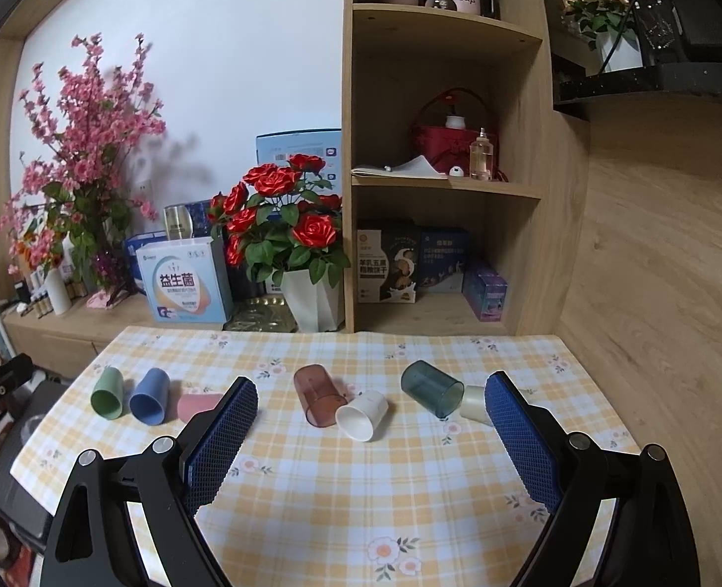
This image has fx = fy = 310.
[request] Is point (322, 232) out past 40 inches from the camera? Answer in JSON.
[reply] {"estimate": false}
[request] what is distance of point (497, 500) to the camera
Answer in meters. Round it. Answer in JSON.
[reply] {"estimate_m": 0.31}
